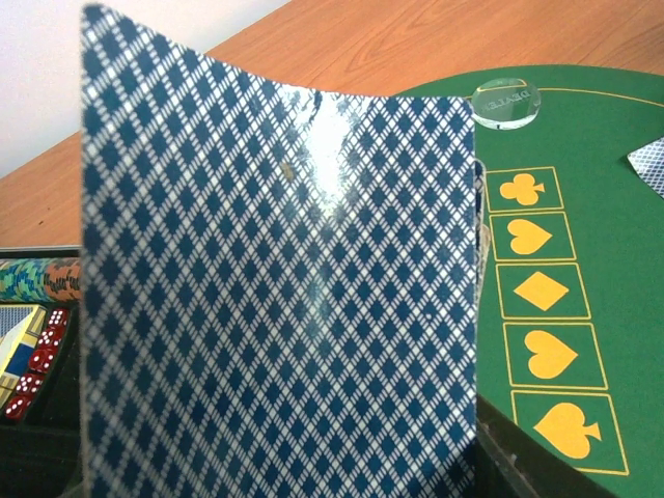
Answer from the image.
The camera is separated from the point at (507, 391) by 10.1in.
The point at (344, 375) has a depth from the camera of 2.5in.
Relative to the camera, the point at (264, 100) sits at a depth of 2.4in.
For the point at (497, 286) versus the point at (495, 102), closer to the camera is the point at (497, 286).
